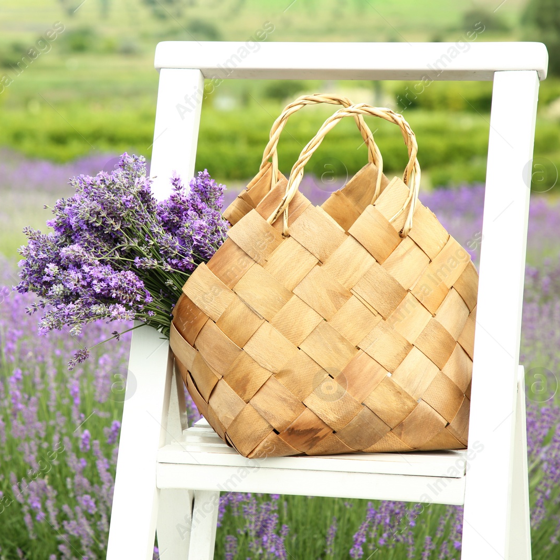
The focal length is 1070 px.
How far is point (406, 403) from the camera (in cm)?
112.0
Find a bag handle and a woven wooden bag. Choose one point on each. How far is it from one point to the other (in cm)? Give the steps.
Bag handle: at (317, 142), depth ≈ 116.1 cm
Woven wooden bag: at (334, 318), depth ≈ 113.1 cm
Offset across the image ≈ 19.0 cm
Depth offset = 116.1 − 113.1 = 3.0 cm
Straight-line distance = √(offset across the image² + depth offset²) = √(19.0² + 3.0²) = 19.2 cm
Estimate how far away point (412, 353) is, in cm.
112.9
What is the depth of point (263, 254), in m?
1.157
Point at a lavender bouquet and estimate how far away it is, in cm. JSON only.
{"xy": [119, 249], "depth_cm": 122.4}
